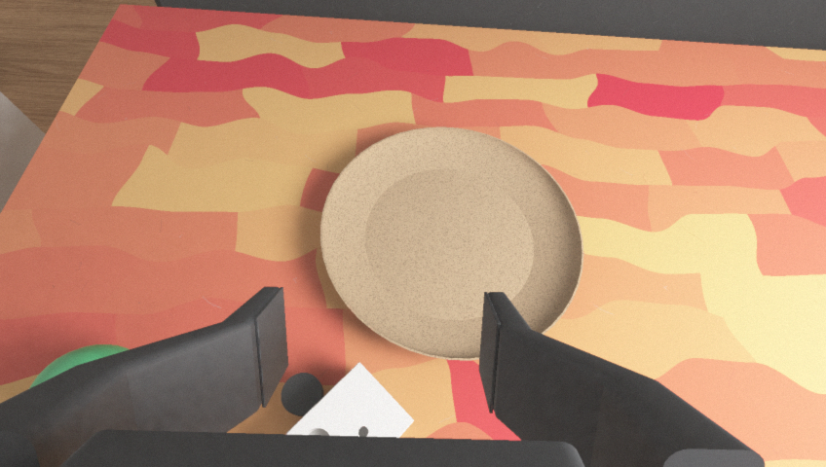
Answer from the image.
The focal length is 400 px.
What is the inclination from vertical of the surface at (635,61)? 90 deg
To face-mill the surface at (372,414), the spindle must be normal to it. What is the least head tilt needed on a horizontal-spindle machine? 90 deg
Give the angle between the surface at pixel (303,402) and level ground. 0 deg
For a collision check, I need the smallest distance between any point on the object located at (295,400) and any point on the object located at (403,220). 44 millimeters
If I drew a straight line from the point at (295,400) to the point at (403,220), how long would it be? 151 millimeters
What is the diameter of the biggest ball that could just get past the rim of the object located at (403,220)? 195 millimeters
